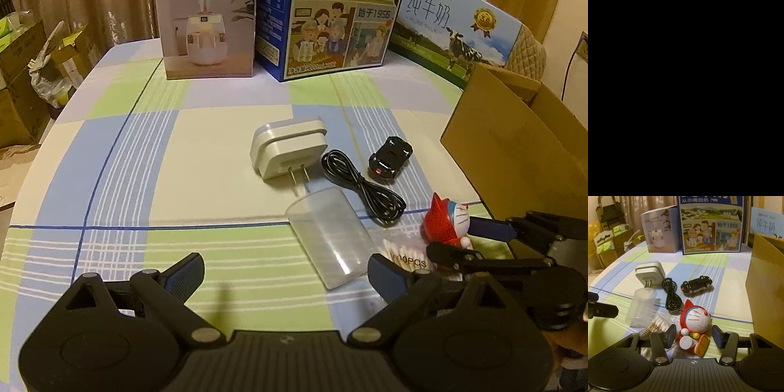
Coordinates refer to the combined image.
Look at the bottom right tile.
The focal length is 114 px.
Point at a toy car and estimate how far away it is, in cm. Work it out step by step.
Position in the image: (696, 285)
Edges: (681, 290), (711, 280)
Apparent size = √((711 - 681)² + (290 - 280)²) = 32 px
True size ≈ 6.7 cm
Distance from the camera = focal length × true size / apparent size = 114 × 6.7 / 32 = 23.9 cm
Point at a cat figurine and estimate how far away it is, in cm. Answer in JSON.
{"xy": [694, 327], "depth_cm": 14.3}
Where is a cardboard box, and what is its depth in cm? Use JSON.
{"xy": [777, 294], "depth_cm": 9.8}
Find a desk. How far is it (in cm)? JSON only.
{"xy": [724, 304], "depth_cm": 21.2}
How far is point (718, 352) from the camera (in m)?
0.149
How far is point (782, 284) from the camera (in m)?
0.088
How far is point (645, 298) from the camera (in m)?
0.202
